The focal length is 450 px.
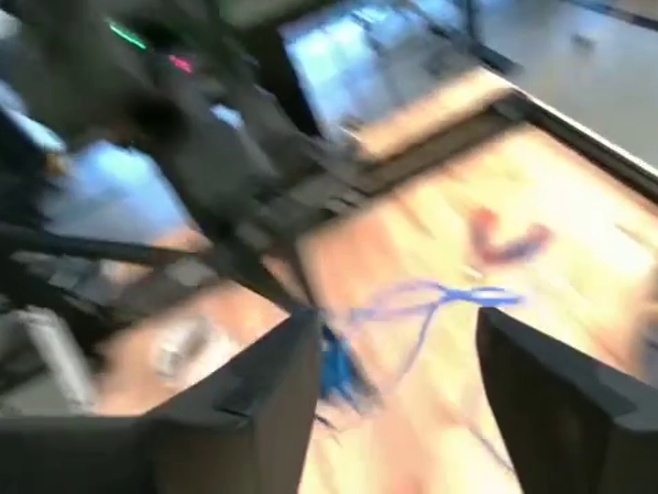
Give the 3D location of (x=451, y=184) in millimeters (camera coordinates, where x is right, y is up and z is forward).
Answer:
(177, 90, 626)

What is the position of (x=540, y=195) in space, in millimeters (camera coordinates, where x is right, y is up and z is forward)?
(273, 66, 552)

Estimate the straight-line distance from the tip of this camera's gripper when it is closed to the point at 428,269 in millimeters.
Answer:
446

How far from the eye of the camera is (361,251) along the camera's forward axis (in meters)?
0.603

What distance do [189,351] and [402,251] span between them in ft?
1.008

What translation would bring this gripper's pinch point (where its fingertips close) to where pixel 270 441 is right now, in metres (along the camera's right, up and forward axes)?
(-0.027, -0.010, -0.041)

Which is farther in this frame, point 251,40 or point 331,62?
point 331,62

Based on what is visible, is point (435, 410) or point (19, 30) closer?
point (19, 30)

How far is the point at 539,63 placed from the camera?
6.976ft

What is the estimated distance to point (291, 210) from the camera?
28.1 cm

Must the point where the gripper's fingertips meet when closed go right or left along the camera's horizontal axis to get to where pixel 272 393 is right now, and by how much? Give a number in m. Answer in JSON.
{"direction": "left", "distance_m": 0.027}

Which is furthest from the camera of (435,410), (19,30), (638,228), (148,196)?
(148,196)

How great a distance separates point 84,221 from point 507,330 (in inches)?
116.89

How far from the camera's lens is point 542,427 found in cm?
7.2

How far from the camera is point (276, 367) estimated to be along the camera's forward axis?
0.073m

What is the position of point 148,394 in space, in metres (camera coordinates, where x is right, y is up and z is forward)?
(-0.228, -0.188, 0.578)

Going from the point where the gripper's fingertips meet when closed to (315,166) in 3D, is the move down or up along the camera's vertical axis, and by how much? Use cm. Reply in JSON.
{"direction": "up", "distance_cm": 7.0}

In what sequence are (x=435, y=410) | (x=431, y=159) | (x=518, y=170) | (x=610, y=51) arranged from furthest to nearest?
(x=610, y=51) → (x=431, y=159) → (x=518, y=170) → (x=435, y=410)

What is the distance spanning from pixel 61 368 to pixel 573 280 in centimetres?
64.1

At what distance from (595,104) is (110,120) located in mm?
2059

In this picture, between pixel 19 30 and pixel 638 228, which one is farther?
pixel 638 228

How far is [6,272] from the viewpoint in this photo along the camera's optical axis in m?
0.558

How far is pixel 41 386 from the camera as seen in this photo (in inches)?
26.25

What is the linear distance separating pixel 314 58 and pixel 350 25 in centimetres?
40.4

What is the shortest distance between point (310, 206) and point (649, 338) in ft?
1.000

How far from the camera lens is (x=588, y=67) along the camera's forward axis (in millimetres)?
1966

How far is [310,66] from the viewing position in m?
2.984
